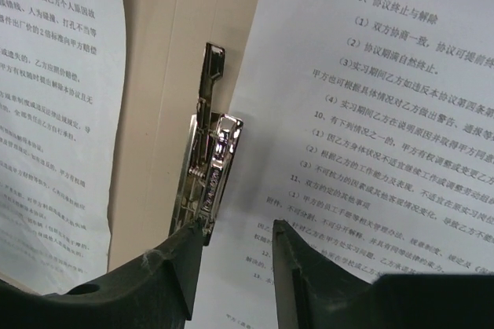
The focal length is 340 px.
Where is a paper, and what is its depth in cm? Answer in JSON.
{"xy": [22, 55], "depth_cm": 19.2}
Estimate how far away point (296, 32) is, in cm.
14.5
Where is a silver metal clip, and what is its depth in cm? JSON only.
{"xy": [214, 137], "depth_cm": 16.7}
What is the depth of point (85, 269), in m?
0.246
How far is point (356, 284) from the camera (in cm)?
7.7
